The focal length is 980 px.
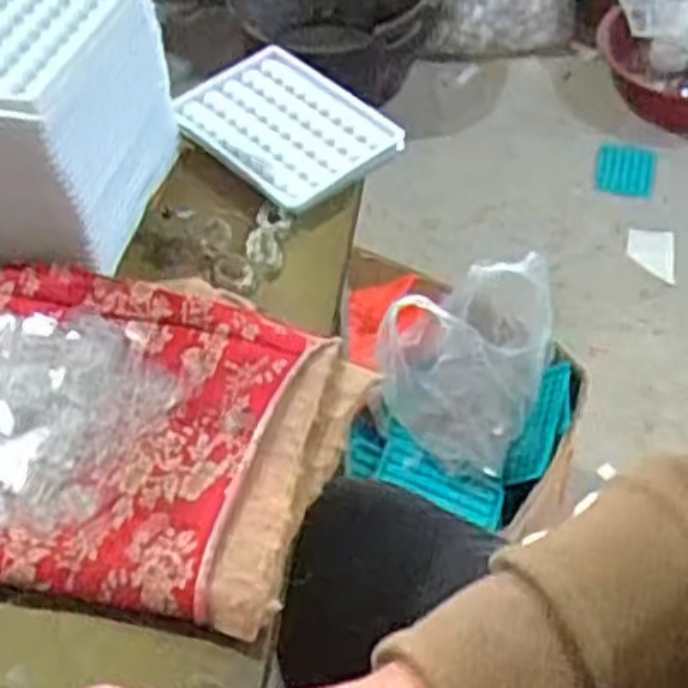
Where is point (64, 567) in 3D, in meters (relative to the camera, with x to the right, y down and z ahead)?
(-0.115, 0.091, 0.411)

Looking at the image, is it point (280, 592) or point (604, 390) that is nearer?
point (280, 592)

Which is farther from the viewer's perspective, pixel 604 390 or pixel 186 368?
pixel 604 390

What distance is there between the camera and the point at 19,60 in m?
0.478

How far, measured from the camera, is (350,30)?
1852mm

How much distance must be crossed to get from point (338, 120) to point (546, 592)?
387 mm

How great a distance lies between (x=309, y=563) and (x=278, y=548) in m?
0.086

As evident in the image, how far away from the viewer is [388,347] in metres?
0.910

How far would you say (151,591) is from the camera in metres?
0.404

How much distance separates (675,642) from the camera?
271 millimetres

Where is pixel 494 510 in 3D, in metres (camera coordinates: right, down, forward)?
(0.151, 0.166, 0.991)

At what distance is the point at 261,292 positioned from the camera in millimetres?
538

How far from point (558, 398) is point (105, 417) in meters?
0.617

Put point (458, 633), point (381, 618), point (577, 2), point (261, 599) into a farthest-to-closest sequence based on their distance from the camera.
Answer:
1. point (577, 2)
2. point (381, 618)
3. point (261, 599)
4. point (458, 633)

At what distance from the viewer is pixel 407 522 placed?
51.2cm

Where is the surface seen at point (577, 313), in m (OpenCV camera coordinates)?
(0.346, -0.046, 1.455)

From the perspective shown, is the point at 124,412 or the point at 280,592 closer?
the point at 280,592

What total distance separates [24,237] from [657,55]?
1.451m

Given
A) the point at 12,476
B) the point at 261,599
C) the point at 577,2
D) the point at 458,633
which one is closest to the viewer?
the point at 458,633

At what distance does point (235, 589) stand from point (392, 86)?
1.426m

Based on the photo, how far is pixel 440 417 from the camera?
93.0cm

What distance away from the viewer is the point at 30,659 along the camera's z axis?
0.409 metres

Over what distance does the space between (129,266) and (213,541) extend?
0.197 m
